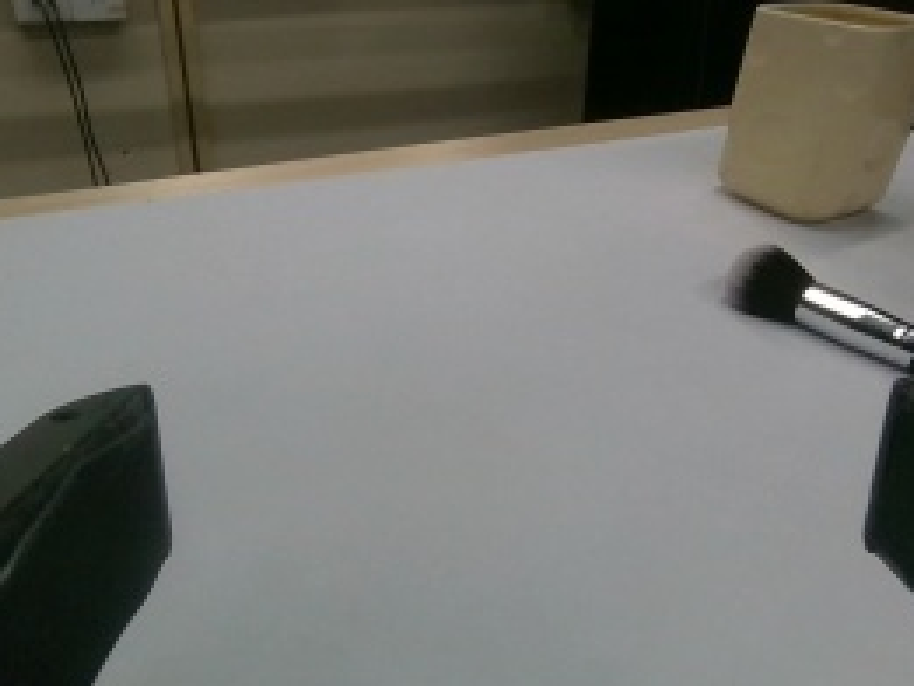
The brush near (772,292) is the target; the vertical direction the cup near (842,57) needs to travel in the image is down.
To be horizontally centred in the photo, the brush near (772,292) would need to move left.
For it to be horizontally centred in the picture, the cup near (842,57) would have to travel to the left.
